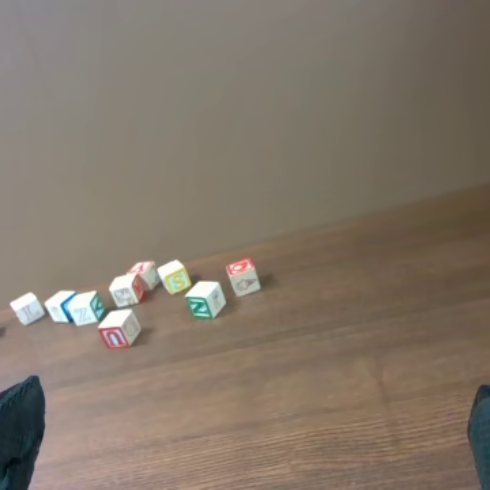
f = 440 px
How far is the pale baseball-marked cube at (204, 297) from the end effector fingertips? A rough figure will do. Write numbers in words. thirty-eight centimetres
